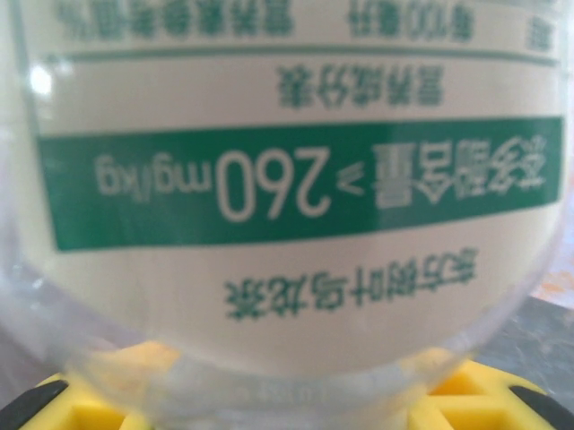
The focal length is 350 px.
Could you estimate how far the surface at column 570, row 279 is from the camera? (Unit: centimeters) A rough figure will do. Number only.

51

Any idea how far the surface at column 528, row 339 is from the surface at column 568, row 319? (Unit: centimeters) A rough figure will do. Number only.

8

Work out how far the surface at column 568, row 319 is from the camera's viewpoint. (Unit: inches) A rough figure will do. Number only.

20

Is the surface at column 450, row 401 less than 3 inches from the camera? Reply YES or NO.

YES

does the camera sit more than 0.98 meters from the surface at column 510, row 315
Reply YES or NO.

NO

